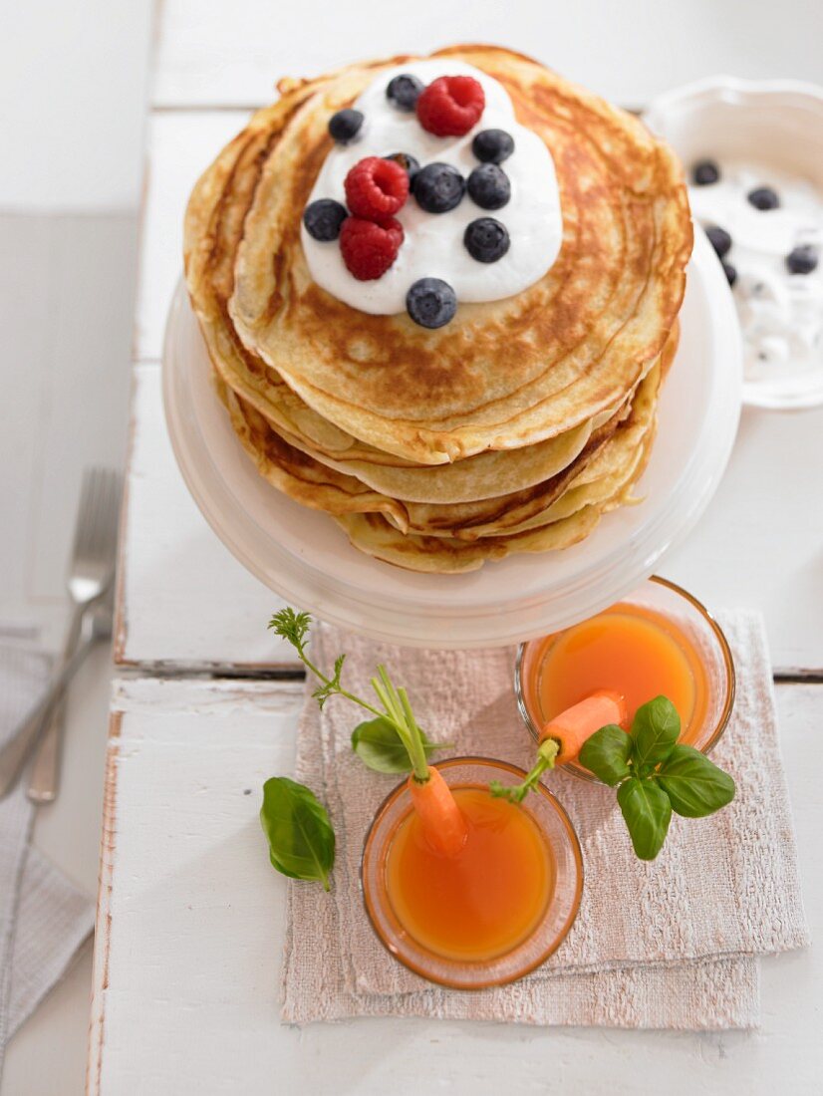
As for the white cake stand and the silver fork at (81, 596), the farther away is the silver fork.
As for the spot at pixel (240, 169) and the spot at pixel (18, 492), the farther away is the spot at pixel (18, 492).
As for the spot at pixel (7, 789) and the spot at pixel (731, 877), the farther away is the spot at pixel (7, 789).
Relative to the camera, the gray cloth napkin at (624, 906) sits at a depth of 35 inches.
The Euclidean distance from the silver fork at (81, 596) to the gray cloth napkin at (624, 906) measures 15 inches.
